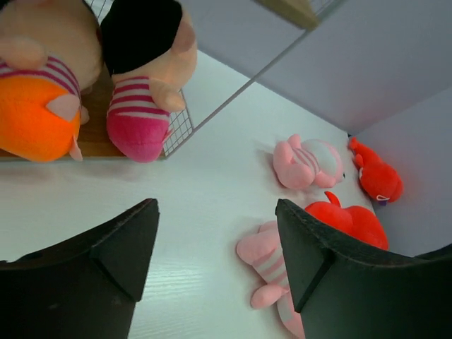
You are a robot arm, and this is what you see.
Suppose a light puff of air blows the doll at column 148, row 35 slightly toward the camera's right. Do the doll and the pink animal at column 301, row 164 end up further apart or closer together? Closer together
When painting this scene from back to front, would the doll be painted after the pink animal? Yes
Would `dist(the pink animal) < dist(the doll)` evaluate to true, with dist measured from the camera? No
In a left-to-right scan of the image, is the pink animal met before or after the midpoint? After
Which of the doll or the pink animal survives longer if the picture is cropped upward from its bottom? The doll
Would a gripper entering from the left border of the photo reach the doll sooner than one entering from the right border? Yes
